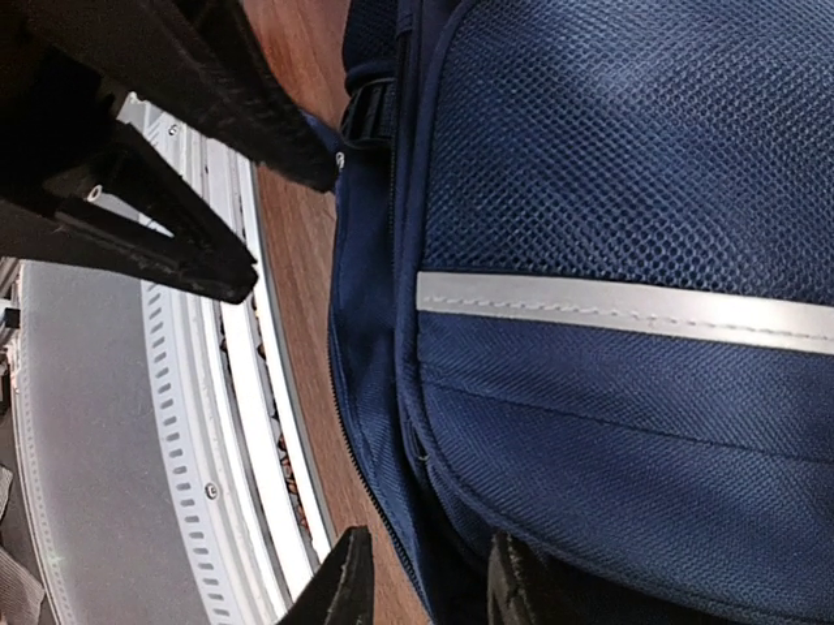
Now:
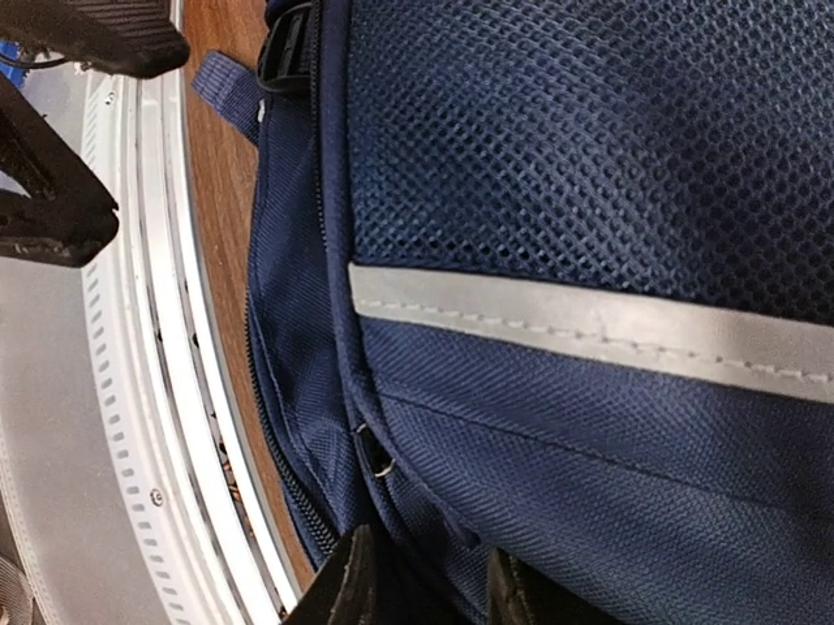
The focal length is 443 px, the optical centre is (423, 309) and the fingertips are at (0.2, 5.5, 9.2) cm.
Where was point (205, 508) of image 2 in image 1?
[259, 500]
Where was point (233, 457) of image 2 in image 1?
[293, 453]
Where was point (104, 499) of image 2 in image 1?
[149, 496]
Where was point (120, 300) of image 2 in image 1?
[185, 312]
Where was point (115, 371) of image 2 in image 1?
[175, 377]
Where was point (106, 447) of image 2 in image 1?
[157, 447]
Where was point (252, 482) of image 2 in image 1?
[309, 474]
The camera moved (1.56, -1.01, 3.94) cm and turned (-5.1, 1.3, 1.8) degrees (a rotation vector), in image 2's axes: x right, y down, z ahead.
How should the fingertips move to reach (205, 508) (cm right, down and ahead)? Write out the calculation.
Same point in image 1: (259, 500)
Lens distortion: too large to triangulate
Estimated depth ≈ 18.8 cm
Right of the camera ≈ -11.0 cm
Down from the camera ≈ 10.0 cm
Offset = (right, down, depth) - fingertips = (-11.0, 10.0, 18.8) - (0.2, 5.5, 9.2) = (-11.2, 4.5, 9.6) cm
Between the fingers? no
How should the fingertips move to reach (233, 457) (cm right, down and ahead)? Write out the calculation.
Same point in image 1: (293, 453)
Lens distortion: too large to triangulate
Estimated depth ≈ 18.1 cm
Right of the camera ≈ -8.6 cm
Down from the camera ≈ 6.7 cm
Offset = (right, down, depth) - fingertips = (-8.6, 6.7, 18.1) - (0.2, 5.5, 9.2) = (-8.8, 1.2, 8.9) cm
Between the fingers? no
